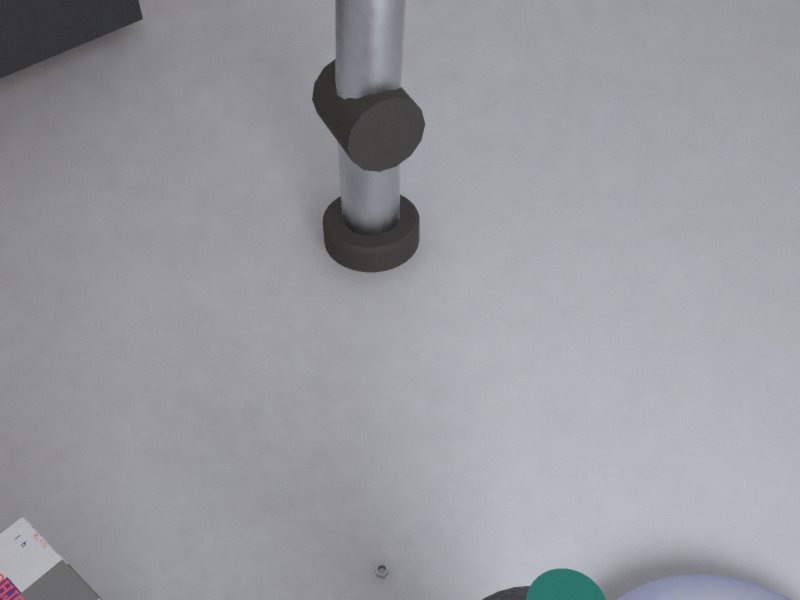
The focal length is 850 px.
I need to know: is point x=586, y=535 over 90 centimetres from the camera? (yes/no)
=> No
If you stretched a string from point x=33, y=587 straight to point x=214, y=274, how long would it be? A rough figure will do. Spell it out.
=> Forty-seven centimetres
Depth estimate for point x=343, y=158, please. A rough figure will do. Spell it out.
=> Eighty centimetres
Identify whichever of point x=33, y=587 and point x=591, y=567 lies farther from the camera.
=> Point x=591, y=567
